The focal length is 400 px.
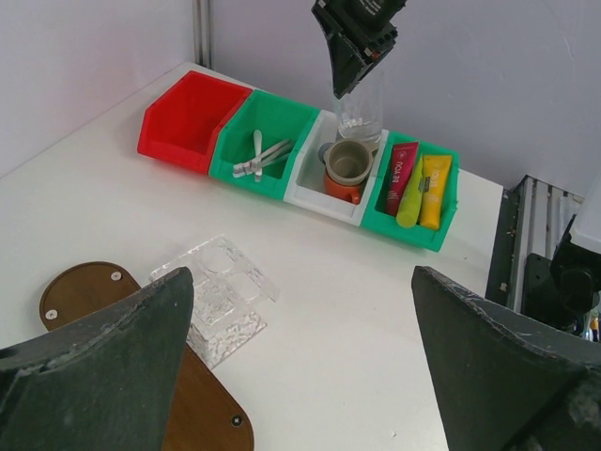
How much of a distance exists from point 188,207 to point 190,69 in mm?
404

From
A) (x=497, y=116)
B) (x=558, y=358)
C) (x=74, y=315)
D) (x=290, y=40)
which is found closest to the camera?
(x=558, y=358)

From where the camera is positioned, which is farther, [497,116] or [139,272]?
[497,116]

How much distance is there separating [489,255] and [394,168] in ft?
0.664

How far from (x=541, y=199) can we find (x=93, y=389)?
826 millimetres

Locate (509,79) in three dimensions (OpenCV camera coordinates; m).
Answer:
(0.360, -0.251, 0.685)

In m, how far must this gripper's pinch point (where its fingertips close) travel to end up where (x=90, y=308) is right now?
0.393

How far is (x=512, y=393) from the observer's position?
7.7 centimetres

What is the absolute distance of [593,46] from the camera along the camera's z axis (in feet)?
1.988

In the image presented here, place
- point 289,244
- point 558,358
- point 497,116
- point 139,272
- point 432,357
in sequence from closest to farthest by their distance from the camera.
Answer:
point 558,358
point 432,357
point 139,272
point 289,244
point 497,116

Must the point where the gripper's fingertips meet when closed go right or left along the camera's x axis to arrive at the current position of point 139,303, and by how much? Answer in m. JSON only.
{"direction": "left", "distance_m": 0.043}

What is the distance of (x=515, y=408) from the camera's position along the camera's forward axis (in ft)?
0.250

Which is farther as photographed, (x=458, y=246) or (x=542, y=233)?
(x=542, y=233)

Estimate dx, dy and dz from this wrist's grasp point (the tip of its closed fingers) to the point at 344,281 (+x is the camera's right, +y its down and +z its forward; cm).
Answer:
(6.0, 5.9, 40.8)

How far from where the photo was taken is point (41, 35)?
558mm

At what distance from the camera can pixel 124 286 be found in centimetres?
47.8

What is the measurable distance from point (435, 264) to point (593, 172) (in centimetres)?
38.8

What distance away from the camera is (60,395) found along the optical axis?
2.73 inches

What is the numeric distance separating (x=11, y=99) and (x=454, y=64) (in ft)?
2.280

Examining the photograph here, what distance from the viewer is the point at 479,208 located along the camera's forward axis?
0.701m

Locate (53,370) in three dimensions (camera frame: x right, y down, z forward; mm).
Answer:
(-41, 24, 68)

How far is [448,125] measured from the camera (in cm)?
78.3

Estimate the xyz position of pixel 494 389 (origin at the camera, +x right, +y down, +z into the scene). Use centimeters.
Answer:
(4.1, 3.5, 8.4)

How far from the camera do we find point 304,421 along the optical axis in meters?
0.431

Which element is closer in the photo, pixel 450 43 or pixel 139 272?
pixel 139 272

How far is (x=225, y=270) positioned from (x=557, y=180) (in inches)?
25.55

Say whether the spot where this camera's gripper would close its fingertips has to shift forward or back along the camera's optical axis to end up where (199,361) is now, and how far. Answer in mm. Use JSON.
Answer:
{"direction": "forward", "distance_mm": 283}
